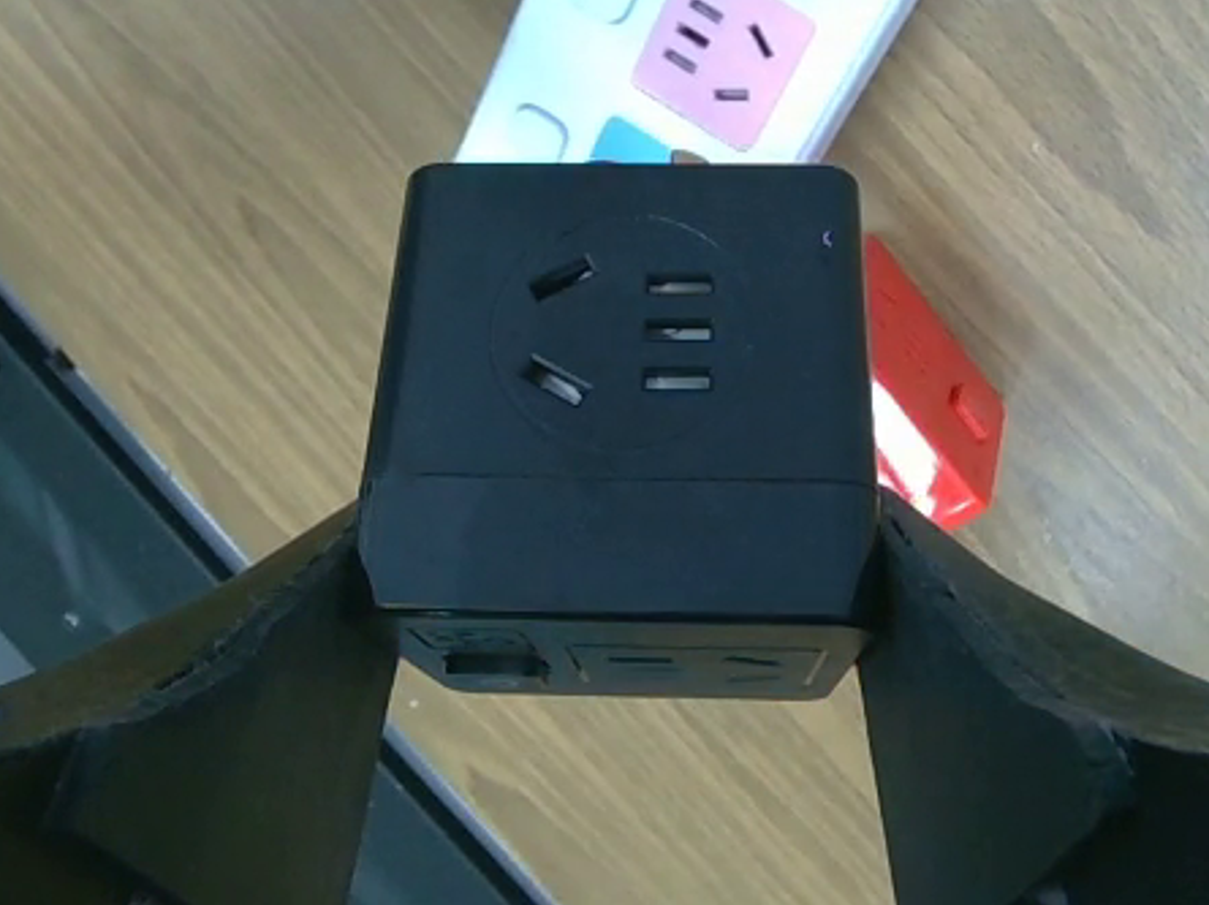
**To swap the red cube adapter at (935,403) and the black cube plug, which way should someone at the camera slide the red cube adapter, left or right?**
left

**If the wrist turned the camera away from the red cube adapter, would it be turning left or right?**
left

